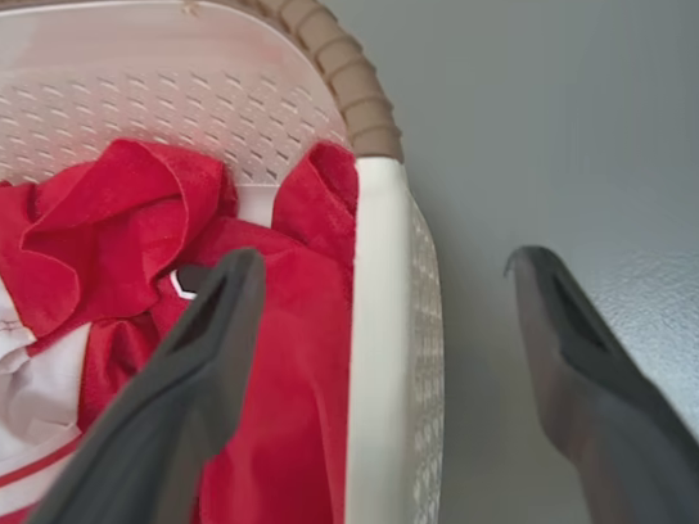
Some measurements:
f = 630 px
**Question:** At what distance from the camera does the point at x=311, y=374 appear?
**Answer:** 0.183 metres

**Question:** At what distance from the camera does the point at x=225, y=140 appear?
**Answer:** 0.220 metres

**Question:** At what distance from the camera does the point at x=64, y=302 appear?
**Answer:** 0.231 metres

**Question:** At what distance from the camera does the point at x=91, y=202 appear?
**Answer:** 0.226 metres

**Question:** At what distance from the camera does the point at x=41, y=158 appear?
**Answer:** 0.244 metres

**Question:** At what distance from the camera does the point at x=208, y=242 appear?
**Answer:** 0.228 metres

